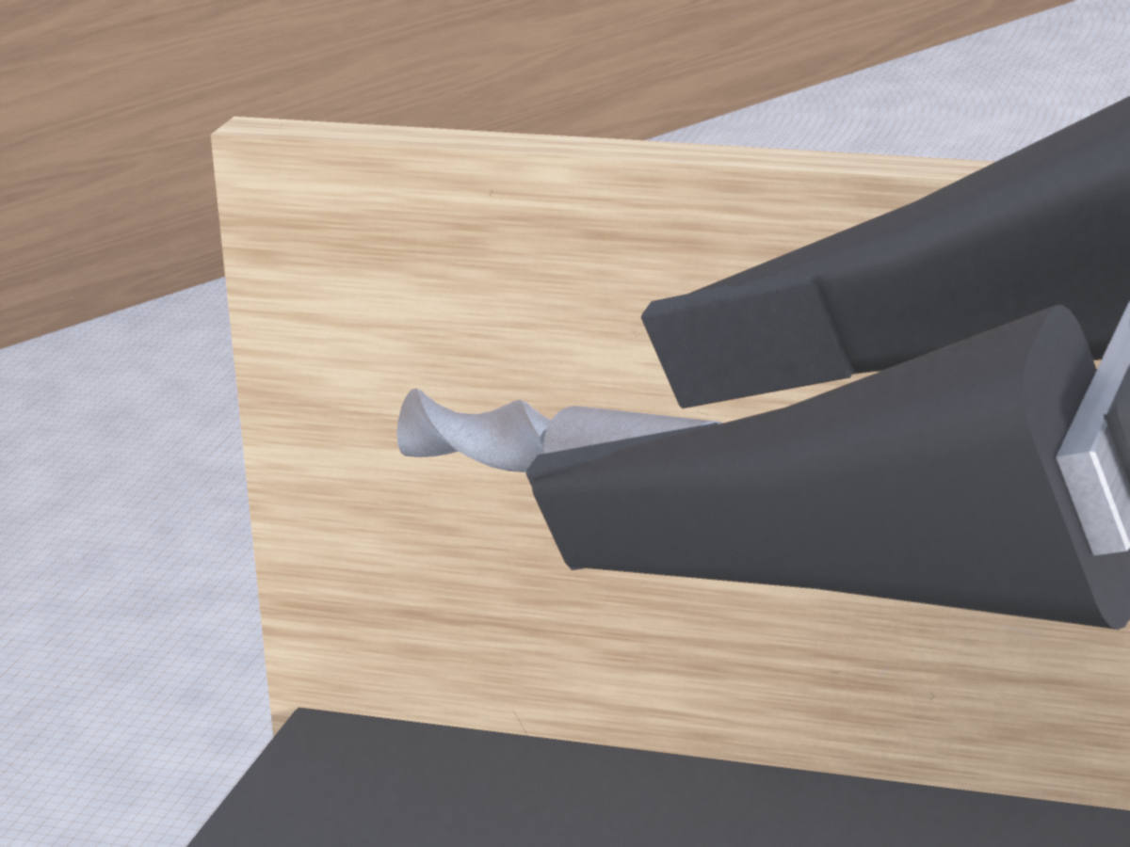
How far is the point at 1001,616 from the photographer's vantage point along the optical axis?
100.3cm

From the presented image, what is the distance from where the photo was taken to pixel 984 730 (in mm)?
1023

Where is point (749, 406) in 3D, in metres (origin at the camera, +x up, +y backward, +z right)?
(0.006, -1.000, 0.063)

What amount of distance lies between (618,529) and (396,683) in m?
0.638

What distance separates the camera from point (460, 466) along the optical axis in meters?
1.046

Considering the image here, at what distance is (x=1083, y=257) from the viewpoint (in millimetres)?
477

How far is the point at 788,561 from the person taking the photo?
444 millimetres

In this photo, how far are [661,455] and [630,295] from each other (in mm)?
544

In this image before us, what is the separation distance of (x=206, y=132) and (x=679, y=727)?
2573 millimetres

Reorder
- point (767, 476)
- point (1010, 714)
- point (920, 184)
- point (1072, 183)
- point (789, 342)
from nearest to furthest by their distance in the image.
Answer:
point (767, 476)
point (1072, 183)
point (789, 342)
point (920, 184)
point (1010, 714)

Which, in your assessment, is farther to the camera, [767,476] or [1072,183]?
[1072,183]

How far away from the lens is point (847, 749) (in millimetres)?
1044

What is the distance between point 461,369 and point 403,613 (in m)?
0.105

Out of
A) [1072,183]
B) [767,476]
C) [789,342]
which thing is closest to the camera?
[767,476]

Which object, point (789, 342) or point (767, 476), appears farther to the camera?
point (789, 342)

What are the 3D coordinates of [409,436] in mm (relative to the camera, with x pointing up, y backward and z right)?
(-2, -538, -29)

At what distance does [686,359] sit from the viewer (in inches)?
20.32

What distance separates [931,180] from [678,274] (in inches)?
3.74

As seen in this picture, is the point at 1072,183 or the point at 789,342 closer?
the point at 1072,183

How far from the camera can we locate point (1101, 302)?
48.0 centimetres

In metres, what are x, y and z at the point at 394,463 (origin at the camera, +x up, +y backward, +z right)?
(-0.014, -1.055, -0.062)

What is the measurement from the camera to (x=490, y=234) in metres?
1.004

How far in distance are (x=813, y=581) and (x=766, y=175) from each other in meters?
0.531
